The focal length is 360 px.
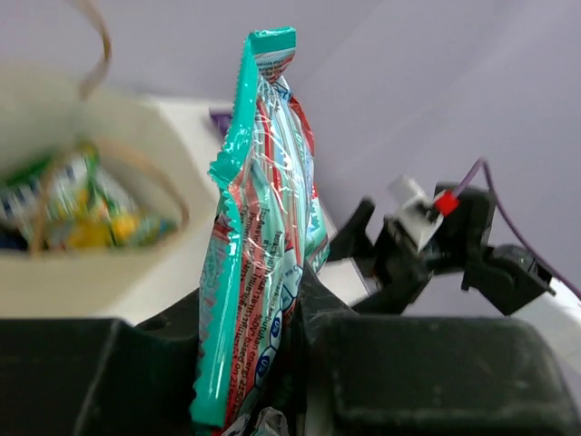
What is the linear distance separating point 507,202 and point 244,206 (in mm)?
722

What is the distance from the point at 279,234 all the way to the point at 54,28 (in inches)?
22.38

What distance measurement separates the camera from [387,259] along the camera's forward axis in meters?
0.45

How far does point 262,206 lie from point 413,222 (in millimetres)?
344

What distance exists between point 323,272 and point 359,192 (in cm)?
22.2

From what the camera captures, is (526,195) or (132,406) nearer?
(132,406)

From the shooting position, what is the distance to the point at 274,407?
91 millimetres

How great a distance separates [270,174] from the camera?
0.10 meters

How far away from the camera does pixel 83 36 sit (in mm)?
515

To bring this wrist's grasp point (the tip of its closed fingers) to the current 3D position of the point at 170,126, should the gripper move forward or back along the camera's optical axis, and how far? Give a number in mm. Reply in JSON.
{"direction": "forward", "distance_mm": 175}

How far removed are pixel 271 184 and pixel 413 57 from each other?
2.475 feet

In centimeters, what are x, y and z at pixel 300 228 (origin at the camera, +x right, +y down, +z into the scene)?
(0.5, 0.2, 11.2)

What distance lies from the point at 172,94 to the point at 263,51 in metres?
0.66

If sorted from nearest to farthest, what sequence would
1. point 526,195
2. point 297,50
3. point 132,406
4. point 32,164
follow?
1. point 132,406
2. point 32,164
3. point 526,195
4. point 297,50

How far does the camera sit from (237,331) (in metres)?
0.08

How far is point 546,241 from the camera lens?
63.8cm

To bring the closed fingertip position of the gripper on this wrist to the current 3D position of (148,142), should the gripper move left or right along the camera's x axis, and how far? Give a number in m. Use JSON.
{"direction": "left", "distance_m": 0.124}

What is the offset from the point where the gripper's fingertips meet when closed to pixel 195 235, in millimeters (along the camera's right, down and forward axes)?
(-144, 7, 457)

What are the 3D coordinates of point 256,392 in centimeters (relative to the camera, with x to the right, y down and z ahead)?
(-0.7, 4.1, 8.5)

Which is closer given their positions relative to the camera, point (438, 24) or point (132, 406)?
point (132, 406)

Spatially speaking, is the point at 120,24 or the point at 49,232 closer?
the point at 49,232

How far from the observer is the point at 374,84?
2.579 feet

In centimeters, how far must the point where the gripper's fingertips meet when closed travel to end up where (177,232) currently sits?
20.2

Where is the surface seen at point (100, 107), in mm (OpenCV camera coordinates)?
(-164, -101, 315)

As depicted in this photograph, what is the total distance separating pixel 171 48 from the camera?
0.61 metres

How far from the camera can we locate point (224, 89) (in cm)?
78.0

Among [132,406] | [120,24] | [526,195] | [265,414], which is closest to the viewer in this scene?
[132,406]
